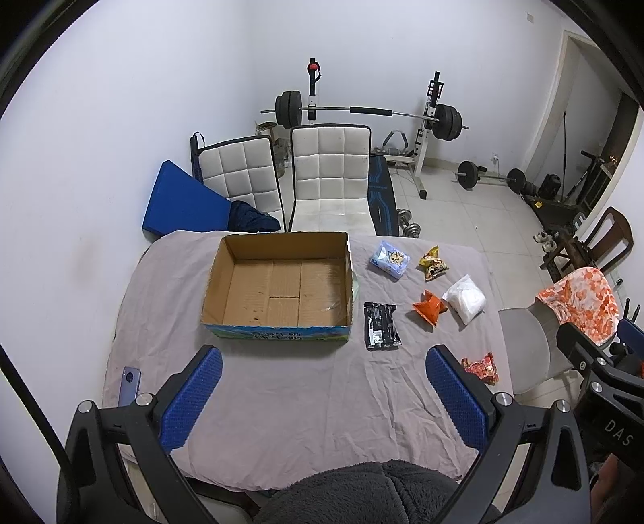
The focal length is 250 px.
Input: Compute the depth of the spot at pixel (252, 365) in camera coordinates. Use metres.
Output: 0.496m
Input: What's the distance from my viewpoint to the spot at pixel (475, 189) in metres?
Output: 2.005m
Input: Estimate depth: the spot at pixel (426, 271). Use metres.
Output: 0.625m
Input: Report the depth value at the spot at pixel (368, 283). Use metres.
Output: 0.608m
